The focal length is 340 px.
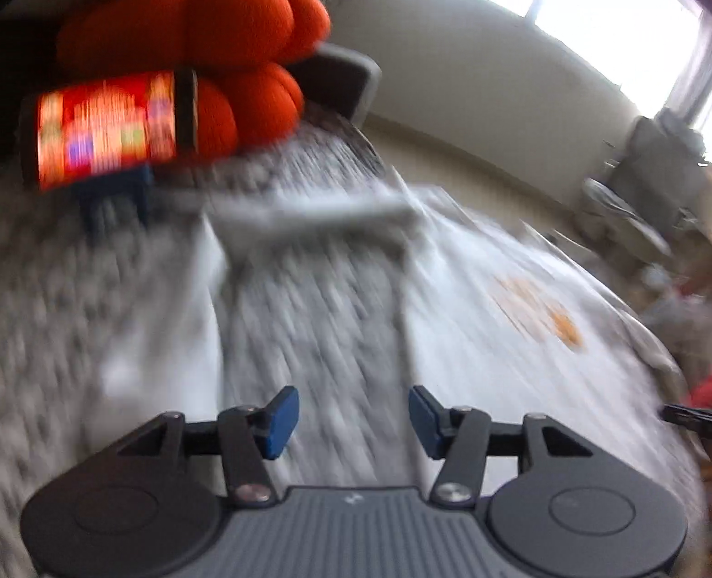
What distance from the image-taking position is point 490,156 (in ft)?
6.360

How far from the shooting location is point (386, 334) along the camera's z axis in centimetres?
23.1

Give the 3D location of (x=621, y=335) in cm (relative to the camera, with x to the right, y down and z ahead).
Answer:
(33.8, 5.2, 33.6)

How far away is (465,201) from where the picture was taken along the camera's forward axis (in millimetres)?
1499

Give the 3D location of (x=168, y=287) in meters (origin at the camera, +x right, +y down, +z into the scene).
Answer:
(-0.135, -0.003, 0.222)

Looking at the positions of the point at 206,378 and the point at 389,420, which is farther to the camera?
the point at 389,420

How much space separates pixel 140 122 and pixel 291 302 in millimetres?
198

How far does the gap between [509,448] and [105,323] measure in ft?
0.786

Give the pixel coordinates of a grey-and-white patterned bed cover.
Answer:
(51, 311)

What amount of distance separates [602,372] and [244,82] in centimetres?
50.7

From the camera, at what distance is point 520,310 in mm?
303

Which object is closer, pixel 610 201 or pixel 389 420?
pixel 389 420

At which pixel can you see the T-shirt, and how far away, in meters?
(495, 283), 0.320 meters

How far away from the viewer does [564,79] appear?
150.1 cm

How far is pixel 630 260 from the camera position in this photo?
1.750 m

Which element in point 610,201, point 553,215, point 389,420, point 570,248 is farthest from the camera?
point 553,215

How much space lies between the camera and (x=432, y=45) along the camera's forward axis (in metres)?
1.520

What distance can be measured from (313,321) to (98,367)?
0.147 m

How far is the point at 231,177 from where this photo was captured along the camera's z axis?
327mm
